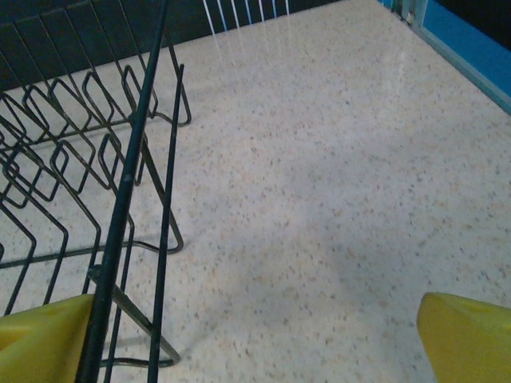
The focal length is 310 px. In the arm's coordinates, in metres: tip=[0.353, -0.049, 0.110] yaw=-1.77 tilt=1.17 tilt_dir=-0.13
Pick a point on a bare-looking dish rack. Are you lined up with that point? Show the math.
Bare-looking dish rack: pixel (27, 129)
Spot straight below the gripper: (292, 377)
Error right in the picture ≈ -0.303 m
Error up in the picture ≈ 0.274 m
Picture right, in the arm's axes = (cos(yaw), sin(yaw)) = (cos(-1.77), sin(-1.77)) = (-0.198, -0.980)
Picture up, in the arm's axes = (-sin(yaw), cos(yaw)) = (0.980, -0.198)
Move = error right × picture right + error up × picture up = -0.303 × (-0.198, -0.980) + 0.274 × (0.980, -0.198) = (0.329, 0.243) m
Target = tip + move = (0.353, -0.049) + (0.329, 0.243) = (0.682, 0.194) m
Length of the move = √(0.329² + 0.243²) = 0.409 m
Lined up (within 0.02 m)? 0.409 ≥ 0.02, so no
